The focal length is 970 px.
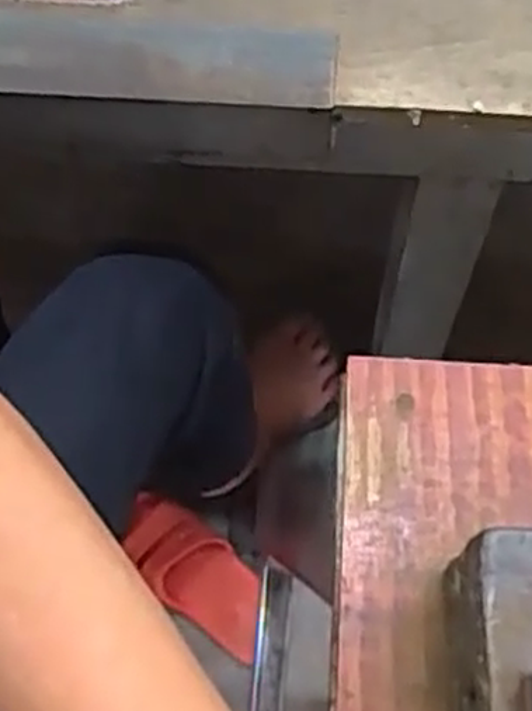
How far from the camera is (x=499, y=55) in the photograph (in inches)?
19.16

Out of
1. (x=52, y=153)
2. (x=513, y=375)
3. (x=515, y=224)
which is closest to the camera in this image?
(x=513, y=375)

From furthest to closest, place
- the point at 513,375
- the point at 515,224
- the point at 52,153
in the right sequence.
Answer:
the point at 515,224, the point at 52,153, the point at 513,375

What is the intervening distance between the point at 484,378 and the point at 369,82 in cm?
15.9

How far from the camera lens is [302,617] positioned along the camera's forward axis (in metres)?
1.061

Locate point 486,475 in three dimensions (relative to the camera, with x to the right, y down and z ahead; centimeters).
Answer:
(9.9, 5.2, 44.7)

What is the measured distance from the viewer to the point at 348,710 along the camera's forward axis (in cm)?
41.8

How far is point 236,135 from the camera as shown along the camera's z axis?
1.634ft

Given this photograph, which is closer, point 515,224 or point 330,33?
point 330,33

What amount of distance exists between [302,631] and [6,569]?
2.581 feet

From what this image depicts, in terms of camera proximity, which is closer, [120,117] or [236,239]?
[120,117]

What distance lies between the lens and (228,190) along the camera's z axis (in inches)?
44.77

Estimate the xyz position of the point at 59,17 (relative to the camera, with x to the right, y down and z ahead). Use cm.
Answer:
(-11.1, -18.0, 50.2)

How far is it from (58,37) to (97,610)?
0.306 m

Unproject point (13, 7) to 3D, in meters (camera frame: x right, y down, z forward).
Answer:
(-0.136, -0.185, 0.502)

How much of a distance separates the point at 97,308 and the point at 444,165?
22.6 centimetres

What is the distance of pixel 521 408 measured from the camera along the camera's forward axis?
0.459m

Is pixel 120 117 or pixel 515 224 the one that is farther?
pixel 515 224

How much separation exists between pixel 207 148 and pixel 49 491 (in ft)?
0.789

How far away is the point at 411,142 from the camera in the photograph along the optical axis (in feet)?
1.653

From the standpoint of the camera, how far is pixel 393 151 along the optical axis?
20.08 inches

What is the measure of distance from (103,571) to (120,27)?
0.964 feet

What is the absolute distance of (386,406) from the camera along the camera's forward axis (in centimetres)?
45.9
